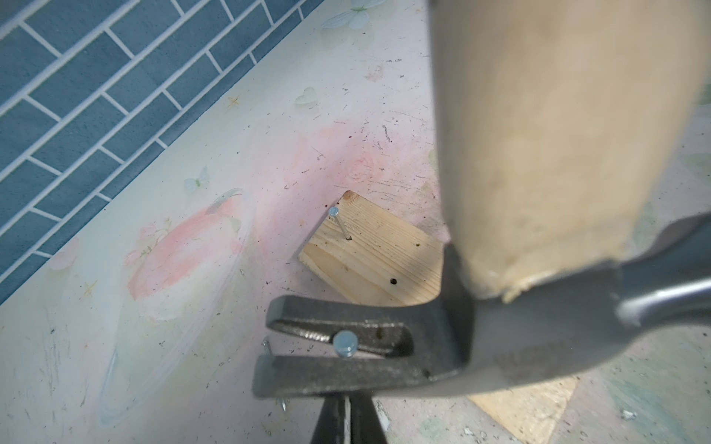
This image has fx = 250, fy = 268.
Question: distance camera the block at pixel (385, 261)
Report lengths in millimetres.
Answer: approximately 199 millimetres

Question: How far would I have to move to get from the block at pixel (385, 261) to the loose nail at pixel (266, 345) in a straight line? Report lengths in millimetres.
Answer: approximately 137 millimetres

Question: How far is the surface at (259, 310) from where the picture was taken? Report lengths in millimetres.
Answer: approximately 253 millimetres

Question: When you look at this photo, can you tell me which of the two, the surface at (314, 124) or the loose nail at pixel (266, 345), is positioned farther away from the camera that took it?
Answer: the surface at (314, 124)

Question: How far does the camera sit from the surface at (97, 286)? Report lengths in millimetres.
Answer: approximately 321 millimetres

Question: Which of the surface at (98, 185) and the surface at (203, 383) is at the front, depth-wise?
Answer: the surface at (203, 383)

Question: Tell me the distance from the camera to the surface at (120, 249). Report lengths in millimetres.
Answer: approximately 336 millimetres

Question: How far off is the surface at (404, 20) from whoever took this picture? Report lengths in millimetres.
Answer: approximately 371 millimetres

